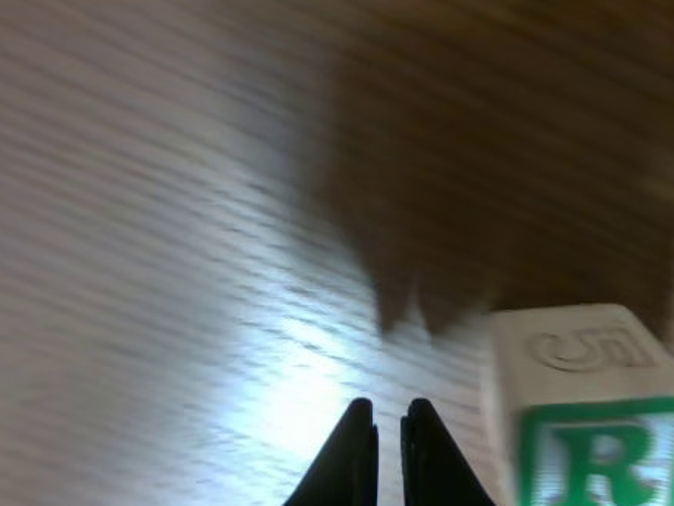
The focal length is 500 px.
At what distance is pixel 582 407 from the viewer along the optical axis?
7.5 cm

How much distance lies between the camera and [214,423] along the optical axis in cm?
12.1

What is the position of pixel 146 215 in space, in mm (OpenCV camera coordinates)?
(-37, -7, 103)

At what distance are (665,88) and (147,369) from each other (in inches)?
4.70

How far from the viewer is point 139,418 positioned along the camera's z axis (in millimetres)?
123

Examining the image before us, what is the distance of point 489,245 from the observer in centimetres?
9.8

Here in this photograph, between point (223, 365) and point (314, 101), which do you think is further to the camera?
point (223, 365)

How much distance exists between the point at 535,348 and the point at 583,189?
0.104 feet

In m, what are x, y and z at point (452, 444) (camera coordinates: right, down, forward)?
(0.017, 0.028, 0.073)

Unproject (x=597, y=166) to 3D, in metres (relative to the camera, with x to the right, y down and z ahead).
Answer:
(0.049, -0.016, 0.090)

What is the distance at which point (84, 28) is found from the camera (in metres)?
0.090

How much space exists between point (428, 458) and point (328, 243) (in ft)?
0.153

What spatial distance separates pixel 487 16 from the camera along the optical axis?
0.271 ft

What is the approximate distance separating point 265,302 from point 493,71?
0.064 metres

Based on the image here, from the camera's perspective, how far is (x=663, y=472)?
7.7 cm

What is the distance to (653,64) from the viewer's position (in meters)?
0.082

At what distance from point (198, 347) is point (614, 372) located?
0.083m

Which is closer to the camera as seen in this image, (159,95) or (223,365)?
(159,95)

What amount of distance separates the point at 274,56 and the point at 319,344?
0.059 metres

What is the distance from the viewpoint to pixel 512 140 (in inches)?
3.53
